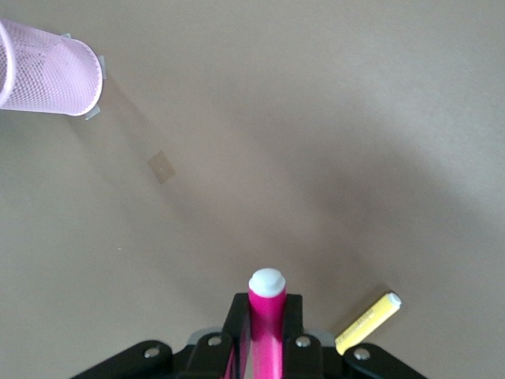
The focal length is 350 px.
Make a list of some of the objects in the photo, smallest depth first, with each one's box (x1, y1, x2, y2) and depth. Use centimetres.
- pink mesh cup: [0, 19, 103, 116], 30.4 cm
- yellow marker: [335, 292, 401, 355], 32.0 cm

